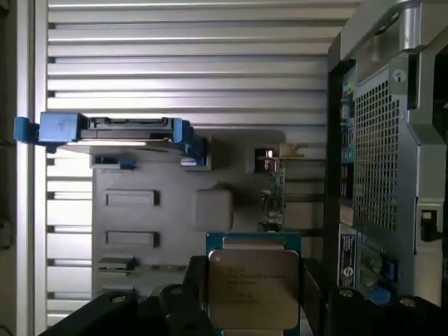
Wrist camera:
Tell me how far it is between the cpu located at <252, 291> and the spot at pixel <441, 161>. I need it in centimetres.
14.6
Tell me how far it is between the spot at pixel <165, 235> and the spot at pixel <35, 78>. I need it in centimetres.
24.3
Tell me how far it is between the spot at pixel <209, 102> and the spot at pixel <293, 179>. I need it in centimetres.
13.0
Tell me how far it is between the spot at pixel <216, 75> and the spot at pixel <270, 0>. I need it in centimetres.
10.6
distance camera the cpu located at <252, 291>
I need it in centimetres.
13.3
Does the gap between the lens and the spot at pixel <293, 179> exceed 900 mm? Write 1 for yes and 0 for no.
0
